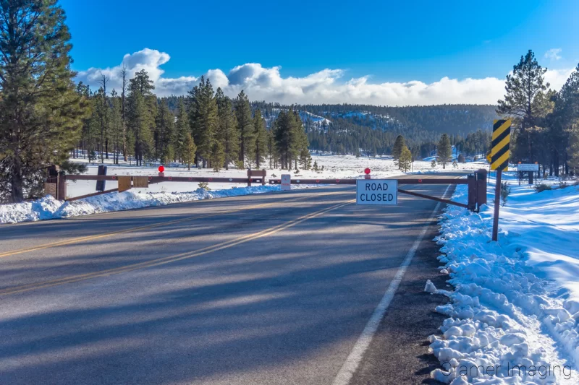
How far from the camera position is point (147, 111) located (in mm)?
69875

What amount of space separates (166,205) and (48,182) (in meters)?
4.33

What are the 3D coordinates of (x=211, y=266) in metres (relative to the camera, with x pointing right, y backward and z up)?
(-1.34, -7.23, -1.29)

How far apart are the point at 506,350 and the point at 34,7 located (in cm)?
1963

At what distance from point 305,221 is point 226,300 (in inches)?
285

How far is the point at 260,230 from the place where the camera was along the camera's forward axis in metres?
10.8

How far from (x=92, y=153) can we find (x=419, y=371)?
80.1 metres

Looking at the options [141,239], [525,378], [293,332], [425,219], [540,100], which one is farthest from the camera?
[540,100]

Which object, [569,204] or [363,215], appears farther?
[569,204]

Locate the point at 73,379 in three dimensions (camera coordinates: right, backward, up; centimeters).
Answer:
(-181, -350, -157)

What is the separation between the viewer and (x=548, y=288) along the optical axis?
19.2 feet

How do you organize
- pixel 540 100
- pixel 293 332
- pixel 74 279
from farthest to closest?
pixel 540 100, pixel 74 279, pixel 293 332

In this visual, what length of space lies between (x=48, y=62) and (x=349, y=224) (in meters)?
14.0

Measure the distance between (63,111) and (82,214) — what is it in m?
6.44

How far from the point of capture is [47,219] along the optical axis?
41.9 feet

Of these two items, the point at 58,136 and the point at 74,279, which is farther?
the point at 58,136

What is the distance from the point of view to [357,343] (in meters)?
4.27

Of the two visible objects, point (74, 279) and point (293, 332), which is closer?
point (293, 332)

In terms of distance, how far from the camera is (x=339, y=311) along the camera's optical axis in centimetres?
518

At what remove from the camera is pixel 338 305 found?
541 cm

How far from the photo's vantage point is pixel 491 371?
11.8 feet

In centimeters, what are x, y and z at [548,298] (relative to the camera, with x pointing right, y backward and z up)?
(333, -538, -137)

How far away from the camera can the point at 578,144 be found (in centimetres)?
3566
